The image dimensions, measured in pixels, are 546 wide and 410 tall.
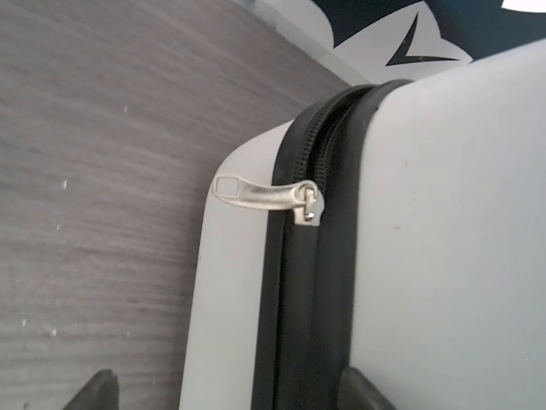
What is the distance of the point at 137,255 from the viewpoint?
0.580 feet

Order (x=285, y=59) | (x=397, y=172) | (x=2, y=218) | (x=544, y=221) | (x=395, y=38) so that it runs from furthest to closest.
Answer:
(x=395, y=38) > (x=285, y=59) > (x=2, y=218) > (x=397, y=172) > (x=544, y=221)

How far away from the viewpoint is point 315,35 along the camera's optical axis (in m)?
0.33

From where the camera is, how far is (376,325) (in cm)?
9.8

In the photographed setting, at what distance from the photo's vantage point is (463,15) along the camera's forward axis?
1.037 ft

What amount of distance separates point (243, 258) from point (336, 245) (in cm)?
4.6

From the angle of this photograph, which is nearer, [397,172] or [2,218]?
[397,172]

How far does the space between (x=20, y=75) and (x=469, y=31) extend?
1.238 feet

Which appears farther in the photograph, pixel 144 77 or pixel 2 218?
pixel 144 77

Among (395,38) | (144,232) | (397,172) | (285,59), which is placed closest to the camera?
(397,172)

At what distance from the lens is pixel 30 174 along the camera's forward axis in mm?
142

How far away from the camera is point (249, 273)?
13.4cm

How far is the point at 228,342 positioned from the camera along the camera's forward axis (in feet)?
0.45

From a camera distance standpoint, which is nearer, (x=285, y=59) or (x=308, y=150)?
(x=308, y=150)

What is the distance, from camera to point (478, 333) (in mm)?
85

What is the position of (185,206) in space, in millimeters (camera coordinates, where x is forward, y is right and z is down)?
(202, -59, 1)

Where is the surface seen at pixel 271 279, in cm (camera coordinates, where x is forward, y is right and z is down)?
(12.1, -0.1, 2.7)

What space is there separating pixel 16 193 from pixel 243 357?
13.3 cm

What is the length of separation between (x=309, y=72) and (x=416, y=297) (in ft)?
0.81

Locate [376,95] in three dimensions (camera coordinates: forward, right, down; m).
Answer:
(0.124, 0.037, -0.038)

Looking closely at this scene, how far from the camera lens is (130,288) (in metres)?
0.17

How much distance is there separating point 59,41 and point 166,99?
0.07 m

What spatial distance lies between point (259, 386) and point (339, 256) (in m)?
0.05
